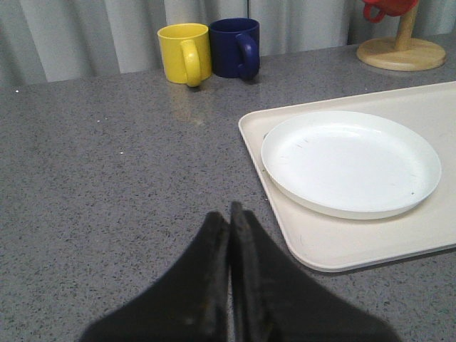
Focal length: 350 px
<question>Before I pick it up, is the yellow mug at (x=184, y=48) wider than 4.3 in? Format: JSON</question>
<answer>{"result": false}</answer>
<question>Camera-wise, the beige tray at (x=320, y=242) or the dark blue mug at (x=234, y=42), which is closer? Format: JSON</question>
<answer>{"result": "beige tray"}</answer>
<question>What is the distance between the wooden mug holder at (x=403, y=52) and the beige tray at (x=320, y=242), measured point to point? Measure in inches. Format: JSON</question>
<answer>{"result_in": 18.6}</answer>
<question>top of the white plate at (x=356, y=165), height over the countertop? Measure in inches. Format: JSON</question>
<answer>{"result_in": 0.6}</answer>
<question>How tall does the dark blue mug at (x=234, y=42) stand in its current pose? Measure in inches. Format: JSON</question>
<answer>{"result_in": 3.1}</answer>
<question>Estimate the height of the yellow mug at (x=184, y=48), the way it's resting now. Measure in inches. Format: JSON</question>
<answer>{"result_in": 3.1}</answer>
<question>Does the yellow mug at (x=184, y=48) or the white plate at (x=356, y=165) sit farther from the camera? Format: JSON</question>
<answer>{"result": "yellow mug"}</answer>
